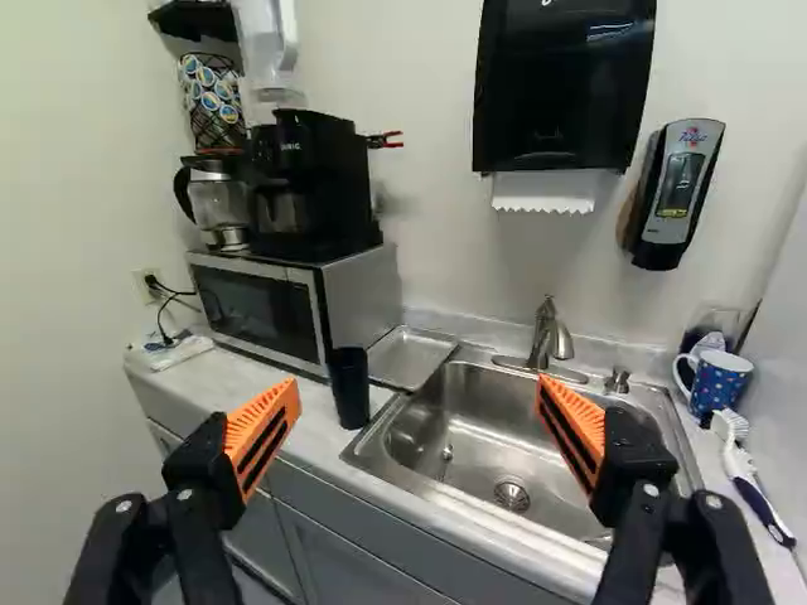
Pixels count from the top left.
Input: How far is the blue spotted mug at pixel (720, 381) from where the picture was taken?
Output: That's 57.8 cm.
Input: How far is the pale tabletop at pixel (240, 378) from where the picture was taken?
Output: That's 77.9 cm.
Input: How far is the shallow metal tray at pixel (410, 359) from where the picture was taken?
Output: That's 85.0 cm.
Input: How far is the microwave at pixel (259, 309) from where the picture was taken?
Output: That's 75.1 cm.
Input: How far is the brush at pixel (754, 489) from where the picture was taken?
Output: That's 45.5 cm.
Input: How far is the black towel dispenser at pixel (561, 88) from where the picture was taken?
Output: That's 48.3 cm.
